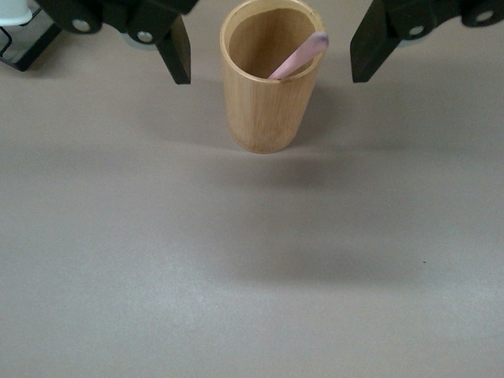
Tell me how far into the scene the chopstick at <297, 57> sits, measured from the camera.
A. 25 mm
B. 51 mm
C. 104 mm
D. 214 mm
D
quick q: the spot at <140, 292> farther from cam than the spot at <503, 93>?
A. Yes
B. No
B
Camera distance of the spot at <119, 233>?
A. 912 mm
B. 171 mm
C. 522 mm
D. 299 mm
D
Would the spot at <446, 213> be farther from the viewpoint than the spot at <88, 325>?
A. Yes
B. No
A
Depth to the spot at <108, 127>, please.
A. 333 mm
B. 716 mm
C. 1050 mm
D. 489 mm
A
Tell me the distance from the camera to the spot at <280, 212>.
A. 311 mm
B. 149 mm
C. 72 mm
A
